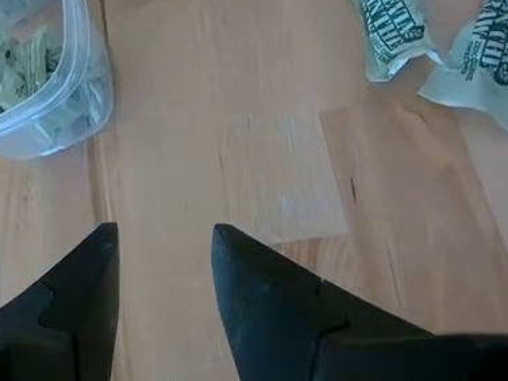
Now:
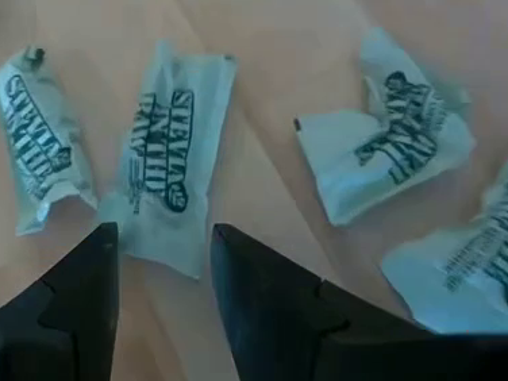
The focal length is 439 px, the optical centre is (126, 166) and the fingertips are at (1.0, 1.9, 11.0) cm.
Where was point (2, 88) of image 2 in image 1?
out of view
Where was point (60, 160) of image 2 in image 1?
[413, 34]
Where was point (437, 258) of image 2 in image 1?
out of view
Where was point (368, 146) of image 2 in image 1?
out of view
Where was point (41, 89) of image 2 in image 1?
out of view
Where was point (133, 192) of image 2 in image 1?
[465, 66]
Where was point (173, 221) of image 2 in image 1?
[496, 91]
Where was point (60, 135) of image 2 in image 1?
[416, 17]
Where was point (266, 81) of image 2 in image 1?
out of view
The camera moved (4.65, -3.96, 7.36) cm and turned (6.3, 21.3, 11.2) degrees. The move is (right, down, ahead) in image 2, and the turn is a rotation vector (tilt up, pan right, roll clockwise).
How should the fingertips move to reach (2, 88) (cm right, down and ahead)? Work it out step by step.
Same point in image 1: out of view, so can't triangulate
Estimated depth ≈ 12.2 cm
Right of the camera = (x − centre x) × depth ÷ focal length = (2 − 126) × 12.2 ÷ 439 = -3.4 cm
Down from the camera = (y − centre y) × depth ÷ focal length = (88 − 166) × 12.2 ÷ 439 = -2.2 cm
From the fingertips = (right, down, depth) − fingertips = (-3.4, -2.2, 12.2) − (1.0, 1.9, 11.0) = (-4.4, -4.1, 1.2) cm
Would closing now pinch that exact spot? no
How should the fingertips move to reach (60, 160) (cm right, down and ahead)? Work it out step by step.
Same point in image 1: (413, 34)
Lens distortion: small
Without the rotation = (413, 34) rotated by (-6.3, -21.3, -11.2) degrees = (194, 69)
Shift in x = 194 − 60 = 134 px
Pixels from centre = 194 − 126 = 68 px
Depth = (focal length × move right − pixels from centre × move ahead) ÷ shift = (439 × 4.65 − 68 × 7.36) ÷ 134 = (2041.35 − 500.48) ÷ 134 = 1540.87 ÷ 134 = 11.5 cm
Right of the camera = (x − centre x) × depth ÷ focal length = (60 − 126) × 11.5 ÷ 439 = -1.7 cm
Down from the camera = (y − centre y) × depth ÷ focal length = (160 − 166) × 11.5 ÷ 439 = -0.2 cm
From the fingertips = (right, down, depth) − fingertips = (-1.7, -0.2, 11.5) − (1.0, 1.9, 11.0) = (-2.7, -2.1, 0.5) cm
Would closing now pinch that exact spot? maybe
